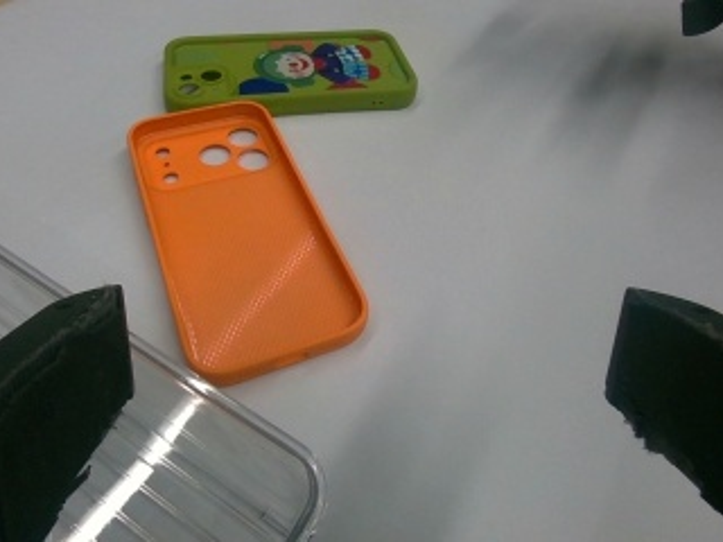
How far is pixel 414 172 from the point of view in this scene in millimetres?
271

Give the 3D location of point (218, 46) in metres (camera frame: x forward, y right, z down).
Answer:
(0.307, -0.092, -0.144)

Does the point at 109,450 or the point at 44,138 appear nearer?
the point at 109,450

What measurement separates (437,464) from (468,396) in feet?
0.101

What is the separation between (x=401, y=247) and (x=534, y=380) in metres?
0.083

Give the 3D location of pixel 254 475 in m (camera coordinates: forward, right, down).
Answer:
(0.165, -0.037, 0.070)

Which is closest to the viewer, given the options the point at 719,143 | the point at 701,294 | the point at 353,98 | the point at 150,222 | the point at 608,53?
the point at 150,222

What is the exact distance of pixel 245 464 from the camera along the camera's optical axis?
16.7 centimetres

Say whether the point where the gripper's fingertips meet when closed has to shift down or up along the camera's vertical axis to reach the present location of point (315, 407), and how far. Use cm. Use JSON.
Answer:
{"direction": "down", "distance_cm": 4.4}

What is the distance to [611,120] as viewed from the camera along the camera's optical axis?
325 millimetres

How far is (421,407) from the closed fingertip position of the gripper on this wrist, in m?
0.090

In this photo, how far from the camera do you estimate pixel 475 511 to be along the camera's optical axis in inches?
6.68

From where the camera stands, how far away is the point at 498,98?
326mm

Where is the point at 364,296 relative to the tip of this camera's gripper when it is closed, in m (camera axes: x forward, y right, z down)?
(0.091, 0.000, 0.003)

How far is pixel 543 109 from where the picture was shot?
0.323 metres

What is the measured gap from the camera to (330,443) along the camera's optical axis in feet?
0.578

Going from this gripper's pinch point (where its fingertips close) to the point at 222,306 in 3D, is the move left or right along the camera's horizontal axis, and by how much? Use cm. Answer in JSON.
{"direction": "left", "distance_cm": 5.9}

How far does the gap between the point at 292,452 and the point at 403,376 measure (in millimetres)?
53

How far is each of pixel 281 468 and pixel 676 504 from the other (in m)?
0.141

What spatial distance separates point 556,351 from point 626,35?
1.024ft

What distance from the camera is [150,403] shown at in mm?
175

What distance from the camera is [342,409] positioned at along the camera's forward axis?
18.4 cm

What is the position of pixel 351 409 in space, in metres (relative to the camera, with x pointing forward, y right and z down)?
(0.185, -0.004, 0.052)

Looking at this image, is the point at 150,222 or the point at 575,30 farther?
the point at 575,30

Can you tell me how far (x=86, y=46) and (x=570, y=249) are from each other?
0.322 m

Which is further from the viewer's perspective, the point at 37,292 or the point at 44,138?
the point at 44,138

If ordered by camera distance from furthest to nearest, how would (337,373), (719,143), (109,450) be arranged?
(719,143), (337,373), (109,450)
